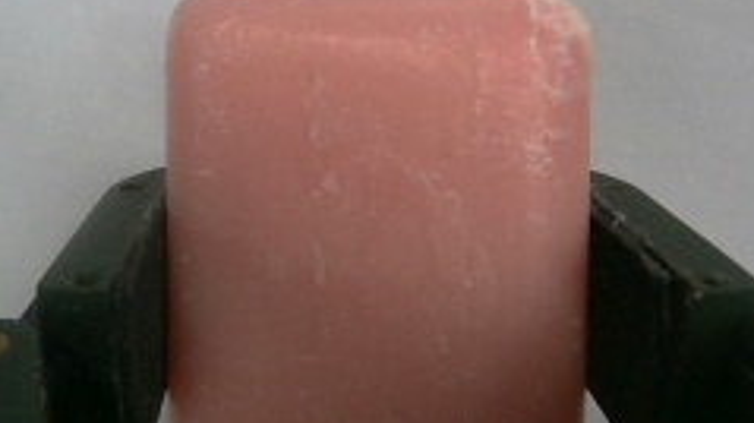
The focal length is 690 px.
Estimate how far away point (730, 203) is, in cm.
12.3
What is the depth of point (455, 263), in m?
0.078
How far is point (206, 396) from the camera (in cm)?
8.2
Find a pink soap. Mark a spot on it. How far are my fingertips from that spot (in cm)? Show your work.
Where the fingertips would meet: pixel (365, 222), depth ≈ 11.2 cm
Pink soap: pixel (380, 194), depth ≈ 7.8 cm
Forward = object depth - fingertip depth = 7.8 - 11.2 = -3.4 cm
Right of the fingertips ≈ -0.1 cm
Down from the fingertips ≈ -0.5 cm
Straight-line distance = sqrt(forward^2 + right^2 + down^2) = sqrt((-3.4)^2 + (-0.1)^2 + (-0.5)^2) = 3.4 cm
